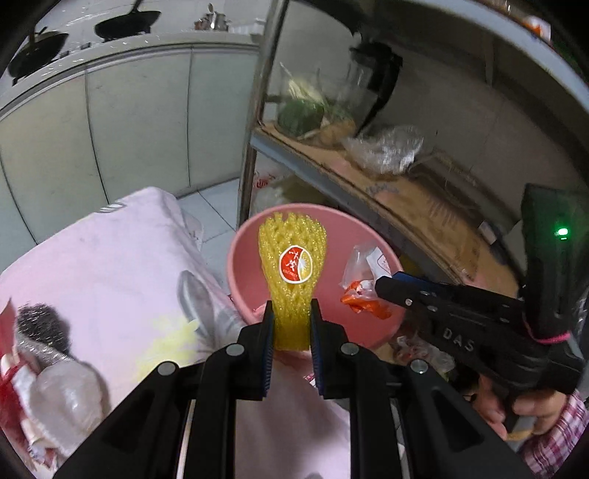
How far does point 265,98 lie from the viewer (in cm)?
43.1

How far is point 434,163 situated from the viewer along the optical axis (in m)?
0.55

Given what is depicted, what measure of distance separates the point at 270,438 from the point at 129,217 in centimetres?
30.1

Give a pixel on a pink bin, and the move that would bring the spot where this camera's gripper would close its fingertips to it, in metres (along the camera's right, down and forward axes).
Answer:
[243,265], offset (-0.062, -0.015, 0.153)

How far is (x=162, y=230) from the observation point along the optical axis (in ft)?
0.80

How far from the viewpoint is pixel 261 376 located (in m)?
0.07

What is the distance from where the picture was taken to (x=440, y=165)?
544 mm

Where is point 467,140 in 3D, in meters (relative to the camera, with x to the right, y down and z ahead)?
(0.504, -0.315, 0.450)

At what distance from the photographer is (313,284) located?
12.3 centimetres

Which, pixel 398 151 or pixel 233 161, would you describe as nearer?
pixel 398 151

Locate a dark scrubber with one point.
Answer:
[41, 324]

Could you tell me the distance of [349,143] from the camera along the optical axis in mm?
390

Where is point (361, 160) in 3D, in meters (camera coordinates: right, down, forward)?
(0.125, -0.163, 0.376)

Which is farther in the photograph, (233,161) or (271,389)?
(233,161)

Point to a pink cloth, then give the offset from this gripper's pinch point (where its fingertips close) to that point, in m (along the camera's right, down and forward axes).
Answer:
[110,265], offset (-0.212, -0.017, 0.072)

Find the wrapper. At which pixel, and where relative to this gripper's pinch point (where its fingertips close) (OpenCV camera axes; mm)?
(364, 280), offset (64, -8, 63)

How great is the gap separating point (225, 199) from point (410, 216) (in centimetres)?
94.1

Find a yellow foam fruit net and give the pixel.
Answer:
(293, 265)

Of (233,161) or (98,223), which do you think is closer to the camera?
(98,223)

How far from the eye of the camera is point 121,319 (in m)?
0.17

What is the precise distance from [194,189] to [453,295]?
1.13 metres

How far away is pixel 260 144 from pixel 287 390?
18.99 inches
